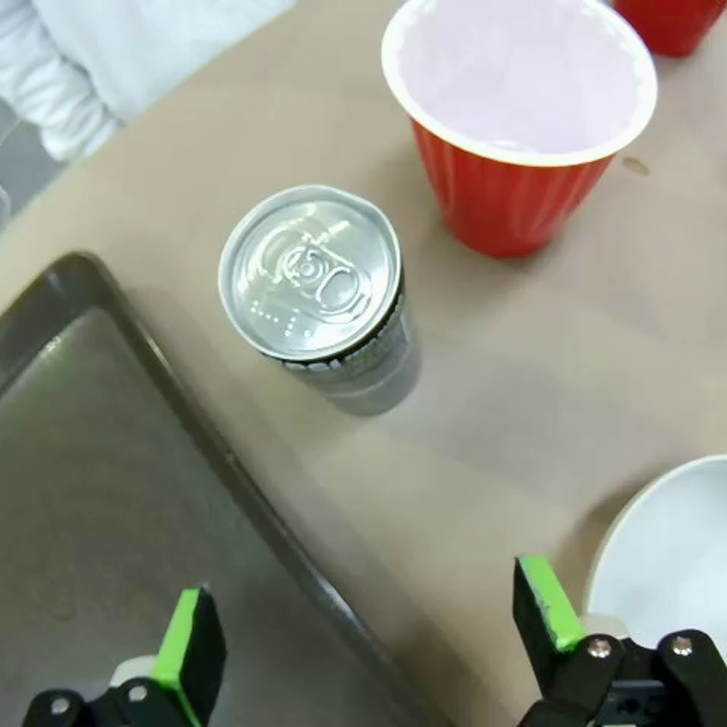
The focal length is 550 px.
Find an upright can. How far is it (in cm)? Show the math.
Position in the image: (314, 297)
Endpoints: (283, 367), (386, 215)
Size in pixels = sqrt((386 - 283)**2 + (367 - 215)**2) = 184 px
Actual size ~ 4.9 cm
Depth = focal length * actual size / size in pixels = 550 * 4.9 / 184 = 14.6 cm
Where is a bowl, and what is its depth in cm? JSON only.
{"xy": [714, 568], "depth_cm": 19.9}
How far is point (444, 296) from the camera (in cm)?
25.4
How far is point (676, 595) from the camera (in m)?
0.203
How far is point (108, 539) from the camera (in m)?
0.250
